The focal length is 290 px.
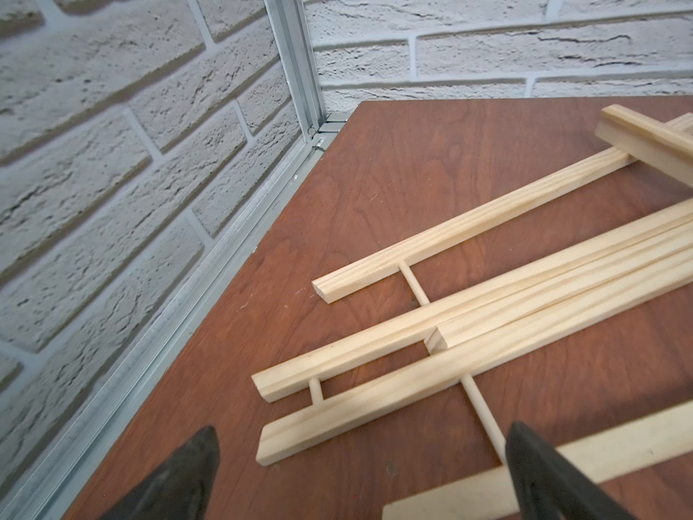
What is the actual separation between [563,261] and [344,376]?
150 mm

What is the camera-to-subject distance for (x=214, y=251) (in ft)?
1.054

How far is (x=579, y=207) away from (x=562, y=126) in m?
0.122

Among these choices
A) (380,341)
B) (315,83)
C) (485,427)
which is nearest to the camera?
(485,427)

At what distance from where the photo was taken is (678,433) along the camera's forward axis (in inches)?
4.39

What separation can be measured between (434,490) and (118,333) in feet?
0.866

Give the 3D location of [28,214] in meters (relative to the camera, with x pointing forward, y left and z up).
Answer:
(0.194, 0.195, 0.026)

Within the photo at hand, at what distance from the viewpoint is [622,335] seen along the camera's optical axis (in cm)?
15.0

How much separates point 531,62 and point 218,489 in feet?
1.466

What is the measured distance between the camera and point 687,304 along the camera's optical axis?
153 millimetres

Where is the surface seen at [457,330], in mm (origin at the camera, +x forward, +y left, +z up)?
(159, -63, -38)

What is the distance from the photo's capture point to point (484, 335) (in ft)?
0.507

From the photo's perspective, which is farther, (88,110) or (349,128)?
(349,128)

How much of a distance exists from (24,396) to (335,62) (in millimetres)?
437

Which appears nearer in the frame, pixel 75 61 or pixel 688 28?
pixel 75 61

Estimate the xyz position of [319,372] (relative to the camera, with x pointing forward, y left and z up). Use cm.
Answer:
(16.3, 1.5, -5.9)

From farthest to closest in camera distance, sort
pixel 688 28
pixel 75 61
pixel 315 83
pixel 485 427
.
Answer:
pixel 315 83 > pixel 688 28 > pixel 75 61 > pixel 485 427

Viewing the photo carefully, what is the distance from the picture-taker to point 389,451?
0.139m

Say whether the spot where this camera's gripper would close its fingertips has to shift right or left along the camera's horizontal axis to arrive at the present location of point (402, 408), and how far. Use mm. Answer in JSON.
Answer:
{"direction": "right", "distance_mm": 23}

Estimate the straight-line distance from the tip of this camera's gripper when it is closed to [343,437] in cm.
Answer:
6.4

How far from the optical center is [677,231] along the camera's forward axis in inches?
6.67

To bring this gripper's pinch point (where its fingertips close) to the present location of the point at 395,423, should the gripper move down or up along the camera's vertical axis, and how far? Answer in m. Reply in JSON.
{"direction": "down", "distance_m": 0.026}

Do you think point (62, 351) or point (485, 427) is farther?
point (62, 351)

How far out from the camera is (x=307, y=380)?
0.164m

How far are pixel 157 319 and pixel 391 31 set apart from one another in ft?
1.282

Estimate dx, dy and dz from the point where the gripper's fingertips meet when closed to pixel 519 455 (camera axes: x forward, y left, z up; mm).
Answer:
(-12, -45, -1)

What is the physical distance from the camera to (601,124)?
0.764ft
